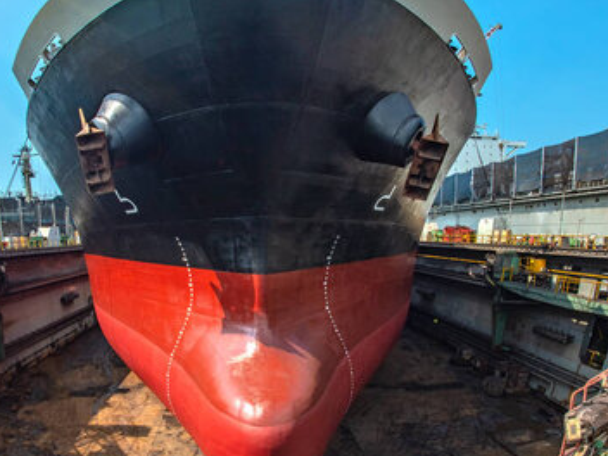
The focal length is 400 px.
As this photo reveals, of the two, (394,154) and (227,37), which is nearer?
(227,37)

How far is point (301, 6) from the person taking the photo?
13.7ft

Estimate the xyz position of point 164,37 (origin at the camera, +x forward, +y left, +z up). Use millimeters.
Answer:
(4331, 1639, 2248)

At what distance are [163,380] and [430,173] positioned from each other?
5.07 metres

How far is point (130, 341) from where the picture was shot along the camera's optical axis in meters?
7.24

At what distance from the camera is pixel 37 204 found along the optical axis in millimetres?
37081

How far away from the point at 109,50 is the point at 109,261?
13.8ft

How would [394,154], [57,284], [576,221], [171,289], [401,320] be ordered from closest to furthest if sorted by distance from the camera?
[394,154], [171,289], [401,320], [57,284], [576,221]

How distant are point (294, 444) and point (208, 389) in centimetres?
128

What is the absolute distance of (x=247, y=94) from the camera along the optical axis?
4498 mm

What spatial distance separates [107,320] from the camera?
8.09 meters

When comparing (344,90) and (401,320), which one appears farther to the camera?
(401,320)

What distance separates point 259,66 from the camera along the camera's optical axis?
434cm

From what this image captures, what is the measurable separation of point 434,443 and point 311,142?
19.3ft

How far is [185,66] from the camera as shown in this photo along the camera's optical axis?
4399 mm

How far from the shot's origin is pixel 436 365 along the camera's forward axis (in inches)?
422

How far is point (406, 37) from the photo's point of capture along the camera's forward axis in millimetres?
5114

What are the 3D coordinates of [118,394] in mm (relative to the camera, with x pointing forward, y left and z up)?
(8623, 4073, -3568)

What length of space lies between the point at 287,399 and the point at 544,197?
2121 cm

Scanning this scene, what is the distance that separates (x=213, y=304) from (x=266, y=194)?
6.13 ft

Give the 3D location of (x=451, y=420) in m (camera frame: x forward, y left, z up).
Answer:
(8.36, -2.73, -3.60)

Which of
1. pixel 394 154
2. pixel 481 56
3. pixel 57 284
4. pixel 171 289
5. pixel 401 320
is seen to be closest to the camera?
pixel 394 154
